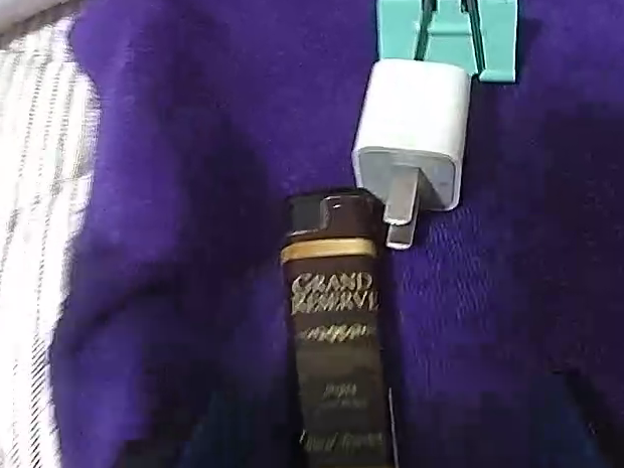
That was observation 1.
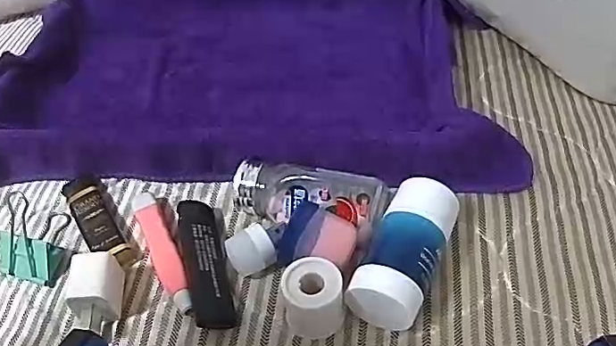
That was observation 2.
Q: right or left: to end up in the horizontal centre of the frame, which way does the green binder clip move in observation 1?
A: Left.
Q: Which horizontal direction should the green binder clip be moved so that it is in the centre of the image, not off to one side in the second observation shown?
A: Right.
